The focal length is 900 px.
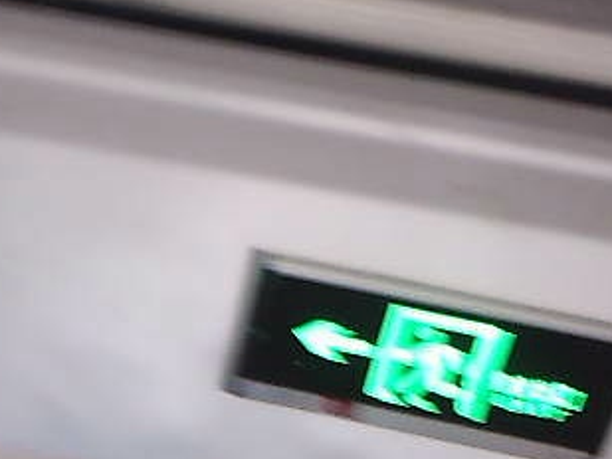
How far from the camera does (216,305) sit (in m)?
0.891

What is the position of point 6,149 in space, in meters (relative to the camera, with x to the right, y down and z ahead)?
(-0.279, -0.074, 0.820)

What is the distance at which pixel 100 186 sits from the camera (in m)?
0.836

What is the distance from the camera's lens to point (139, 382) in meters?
0.930

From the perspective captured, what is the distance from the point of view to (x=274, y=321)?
0.896m

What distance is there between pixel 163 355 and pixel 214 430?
0.340ft

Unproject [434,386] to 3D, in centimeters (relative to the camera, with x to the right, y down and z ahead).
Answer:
(12.7, 15.6, 92.7)

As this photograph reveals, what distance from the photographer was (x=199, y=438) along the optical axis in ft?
3.150

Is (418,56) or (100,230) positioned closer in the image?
(418,56)

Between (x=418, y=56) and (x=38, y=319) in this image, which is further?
(x=38, y=319)

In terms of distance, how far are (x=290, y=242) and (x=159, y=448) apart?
0.281 metres

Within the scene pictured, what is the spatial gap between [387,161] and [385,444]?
1.031 ft

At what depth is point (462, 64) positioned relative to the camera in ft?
1.381

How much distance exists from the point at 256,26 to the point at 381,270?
1.624ft

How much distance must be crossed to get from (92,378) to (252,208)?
0.842ft

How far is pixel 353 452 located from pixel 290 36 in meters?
0.640

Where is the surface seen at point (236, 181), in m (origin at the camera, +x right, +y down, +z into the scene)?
(-0.064, -0.045, 0.834)

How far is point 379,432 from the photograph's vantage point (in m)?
0.955

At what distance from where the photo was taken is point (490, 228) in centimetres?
85.4

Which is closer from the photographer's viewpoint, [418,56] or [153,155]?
[418,56]

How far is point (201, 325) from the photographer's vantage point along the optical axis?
0.900m
